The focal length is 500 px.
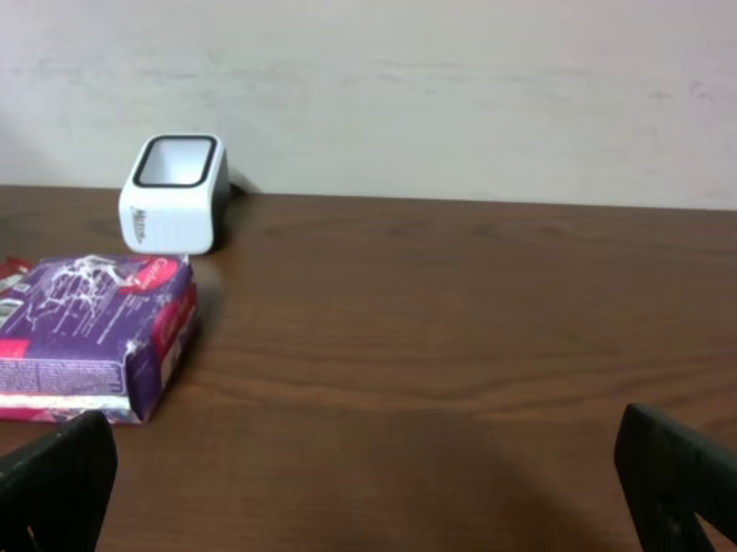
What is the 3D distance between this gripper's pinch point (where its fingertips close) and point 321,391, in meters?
0.242

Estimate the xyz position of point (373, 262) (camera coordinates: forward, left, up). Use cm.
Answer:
(47.8, -0.5, 1.2)

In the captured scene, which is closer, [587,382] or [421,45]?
[587,382]

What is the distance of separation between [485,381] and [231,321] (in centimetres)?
20.0

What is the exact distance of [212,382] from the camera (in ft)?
1.103

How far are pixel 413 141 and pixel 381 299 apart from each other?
0.762 ft

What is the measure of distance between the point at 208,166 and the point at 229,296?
0.144 metres

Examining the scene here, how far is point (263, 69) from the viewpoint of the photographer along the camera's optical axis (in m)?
0.541

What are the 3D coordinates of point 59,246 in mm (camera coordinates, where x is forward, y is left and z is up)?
(496, 314, 30)

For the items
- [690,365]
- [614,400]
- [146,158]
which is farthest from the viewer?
[146,158]

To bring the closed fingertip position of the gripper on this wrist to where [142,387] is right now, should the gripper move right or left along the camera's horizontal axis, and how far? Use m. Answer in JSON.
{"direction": "left", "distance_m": 0.132}

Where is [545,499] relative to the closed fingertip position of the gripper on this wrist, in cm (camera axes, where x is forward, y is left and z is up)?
(17.2, -9.7, -8.5)

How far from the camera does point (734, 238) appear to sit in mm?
533

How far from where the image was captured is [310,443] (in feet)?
0.968

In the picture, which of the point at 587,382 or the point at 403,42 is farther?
the point at 403,42

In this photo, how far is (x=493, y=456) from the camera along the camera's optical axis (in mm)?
290

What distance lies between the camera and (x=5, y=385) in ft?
0.917

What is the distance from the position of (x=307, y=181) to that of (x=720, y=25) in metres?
0.455

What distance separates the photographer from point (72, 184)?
0.632 meters

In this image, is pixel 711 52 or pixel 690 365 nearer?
pixel 690 365

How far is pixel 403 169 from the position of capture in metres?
0.592

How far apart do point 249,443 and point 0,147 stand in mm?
570

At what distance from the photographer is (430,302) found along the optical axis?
421 millimetres

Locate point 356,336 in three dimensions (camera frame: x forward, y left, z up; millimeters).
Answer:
(381, 9, -46)

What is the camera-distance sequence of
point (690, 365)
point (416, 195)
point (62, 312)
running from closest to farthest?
1. point (62, 312)
2. point (690, 365)
3. point (416, 195)

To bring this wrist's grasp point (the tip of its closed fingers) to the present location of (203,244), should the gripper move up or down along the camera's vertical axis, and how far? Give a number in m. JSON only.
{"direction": "up", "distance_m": 0.065}

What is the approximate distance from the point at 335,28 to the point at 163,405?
40.7cm
